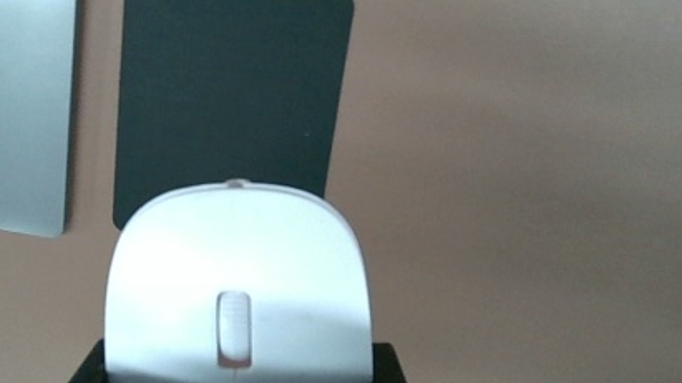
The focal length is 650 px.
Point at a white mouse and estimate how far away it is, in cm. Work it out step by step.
Location: (239, 309)
Edge pixels: (107, 362), (371, 359)
Span in pixels = sqrt((371 - 107)^2 + (362 - 359)^2) = 264 px
Physical span: about 6.0 cm
Depth = focal length * physical span / span in pixels = 650 * 6.0 / 264 = 14.8 cm
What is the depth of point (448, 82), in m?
0.470
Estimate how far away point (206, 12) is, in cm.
45.7
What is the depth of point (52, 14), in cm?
45.3
